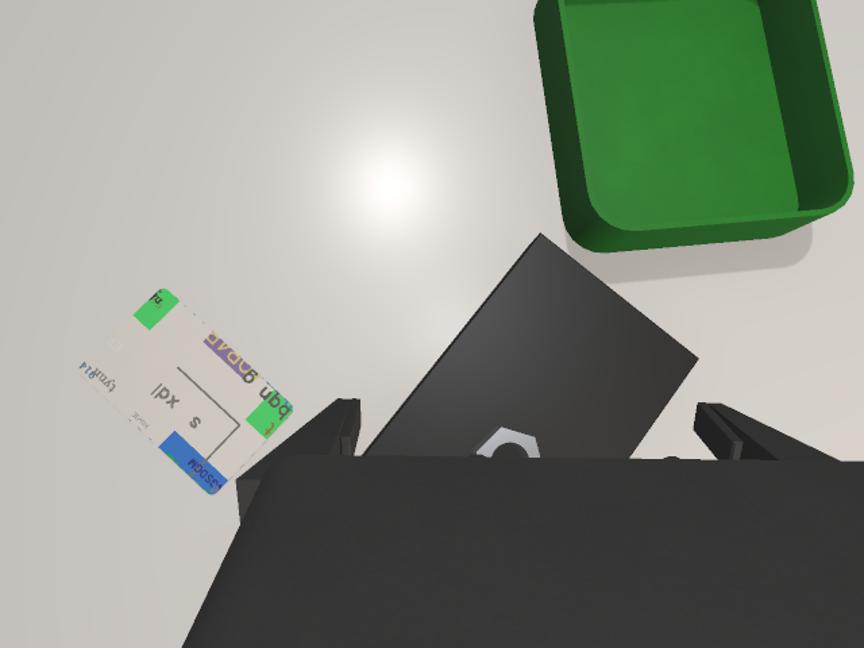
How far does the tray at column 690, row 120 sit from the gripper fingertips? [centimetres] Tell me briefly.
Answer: Looks like 24.0 cm.
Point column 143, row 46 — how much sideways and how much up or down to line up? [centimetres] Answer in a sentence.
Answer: Go 17.1 cm to the left and 10.6 cm up.
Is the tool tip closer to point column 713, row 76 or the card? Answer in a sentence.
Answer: Pretty sure it's the card.
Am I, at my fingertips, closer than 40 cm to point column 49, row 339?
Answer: yep
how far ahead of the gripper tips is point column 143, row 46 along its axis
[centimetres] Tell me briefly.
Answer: Roughly 19.2 cm ahead of the tips.
